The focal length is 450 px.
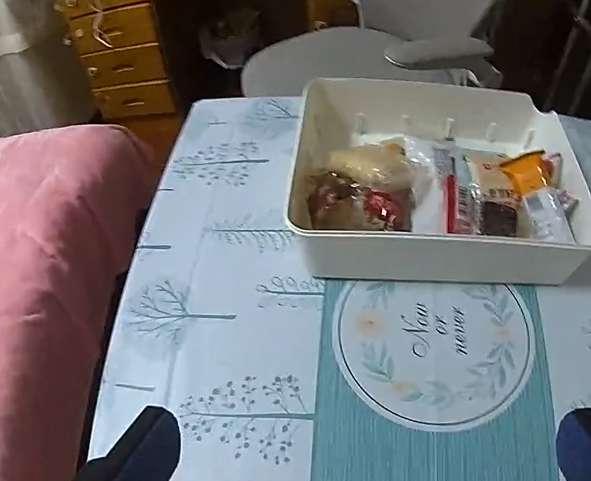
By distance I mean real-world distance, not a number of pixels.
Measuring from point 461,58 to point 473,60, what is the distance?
0.035 metres

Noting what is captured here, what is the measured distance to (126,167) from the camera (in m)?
0.918

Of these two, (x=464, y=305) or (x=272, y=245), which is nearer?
(x=464, y=305)

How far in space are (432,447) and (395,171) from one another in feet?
0.891

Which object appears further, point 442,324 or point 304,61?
point 304,61

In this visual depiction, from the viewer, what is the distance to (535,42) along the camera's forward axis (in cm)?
92.1

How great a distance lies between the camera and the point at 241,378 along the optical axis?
414mm

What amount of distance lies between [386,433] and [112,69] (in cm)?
153.4

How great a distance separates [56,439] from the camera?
2.121 feet

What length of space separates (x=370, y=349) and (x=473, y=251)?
13.6 cm

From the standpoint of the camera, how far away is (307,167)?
515 mm

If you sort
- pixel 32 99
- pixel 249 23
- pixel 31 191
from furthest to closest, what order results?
pixel 249 23
pixel 32 99
pixel 31 191

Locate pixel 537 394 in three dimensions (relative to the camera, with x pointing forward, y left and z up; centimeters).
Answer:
(37.1, -23.1, -14.7)

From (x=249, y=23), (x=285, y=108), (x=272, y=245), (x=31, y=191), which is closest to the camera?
(x=272, y=245)

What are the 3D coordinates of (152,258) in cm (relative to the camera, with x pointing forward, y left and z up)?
(50.8, 16.8, -1.8)

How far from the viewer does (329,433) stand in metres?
0.375

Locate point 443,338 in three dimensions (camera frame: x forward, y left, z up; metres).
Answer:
(0.418, -0.145, -0.096)

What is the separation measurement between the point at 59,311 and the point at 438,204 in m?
0.643

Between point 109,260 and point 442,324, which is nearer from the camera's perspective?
point 442,324

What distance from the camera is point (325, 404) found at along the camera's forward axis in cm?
39.2

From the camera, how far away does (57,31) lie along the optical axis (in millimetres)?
1336

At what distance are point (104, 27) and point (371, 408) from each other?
1455mm

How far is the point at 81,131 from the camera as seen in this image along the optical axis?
0.886 m
